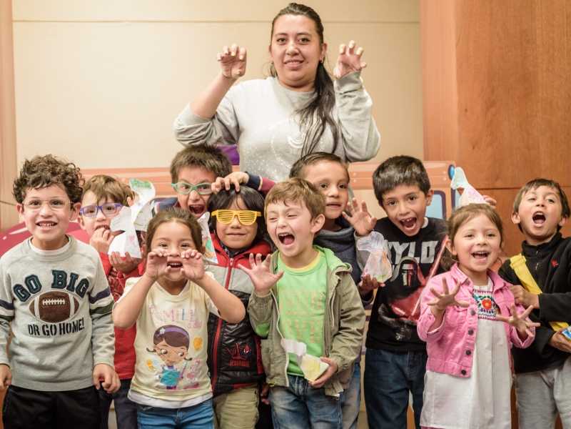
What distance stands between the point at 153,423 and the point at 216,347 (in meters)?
0.37

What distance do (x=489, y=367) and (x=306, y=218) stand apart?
934 mm

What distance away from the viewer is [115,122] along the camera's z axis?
577cm

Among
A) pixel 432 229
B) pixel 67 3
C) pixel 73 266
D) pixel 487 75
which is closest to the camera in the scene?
pixel 73 266

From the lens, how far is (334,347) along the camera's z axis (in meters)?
2.32

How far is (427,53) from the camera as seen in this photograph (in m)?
4.36

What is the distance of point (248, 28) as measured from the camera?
585 cm

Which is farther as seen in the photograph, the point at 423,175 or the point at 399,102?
the point at 399,102

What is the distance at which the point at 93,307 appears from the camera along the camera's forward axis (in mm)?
2275

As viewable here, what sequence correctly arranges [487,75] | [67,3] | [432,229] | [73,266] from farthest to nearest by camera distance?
[67,3] > [487,75] > [432,229] > [73,266]

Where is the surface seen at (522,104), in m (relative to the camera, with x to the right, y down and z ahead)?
(1.55, -0.72, 3.89)

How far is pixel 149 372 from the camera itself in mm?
2227

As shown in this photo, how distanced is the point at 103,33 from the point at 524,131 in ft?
13.1

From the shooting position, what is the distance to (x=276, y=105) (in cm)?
278

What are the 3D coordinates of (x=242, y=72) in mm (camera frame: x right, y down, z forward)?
(-191, -627, 2629)

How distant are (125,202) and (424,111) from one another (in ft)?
8.37

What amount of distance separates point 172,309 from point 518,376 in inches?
63.3

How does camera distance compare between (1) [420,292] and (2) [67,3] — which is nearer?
(1) [420,292]

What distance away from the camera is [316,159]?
8.54ft

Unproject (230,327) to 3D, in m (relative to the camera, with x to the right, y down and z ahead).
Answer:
(-0.22, 0.46, 2.40)

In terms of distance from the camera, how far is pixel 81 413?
2209mm

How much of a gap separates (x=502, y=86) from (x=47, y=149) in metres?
4.13

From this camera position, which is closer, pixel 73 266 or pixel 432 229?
pixel 73 266
